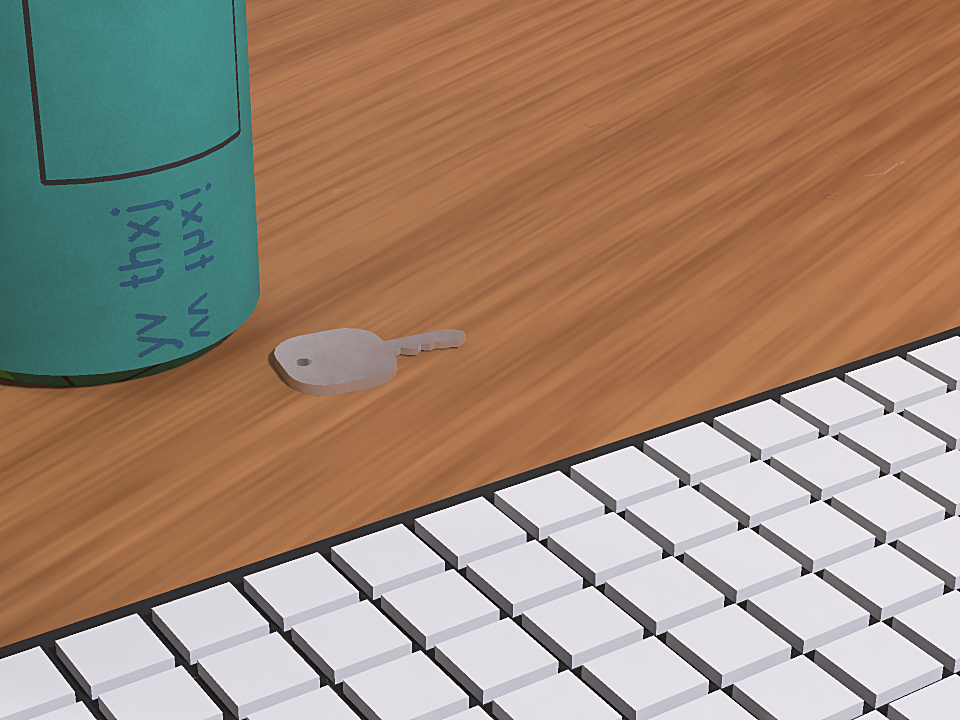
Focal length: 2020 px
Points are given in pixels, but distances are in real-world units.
Going straight from the spot at 708,238 to the spot at 498,645 covers 22.5 cm.
Of the key located at 350,358 and the spot at 498,645, the camera is closer to the spot at 498,645.
Measured from the camera, the spot at 209,115 is 46.8 cm away.
In this image, the depth of the spot at 708,238 is roughly 56.3 cm.
The spot at 462,620 appears at a camera distance of 37.1 cm.
The distance from the camera to the spot at 123,60 comes out to 44.6 cm.
The depth of the spot at 254,527 exceeds that of the spot at 584,665 by 7.1 cm.
Measured point to point, the key located at 350,358 and the spot at 209,115 are 6.9 cm apart.
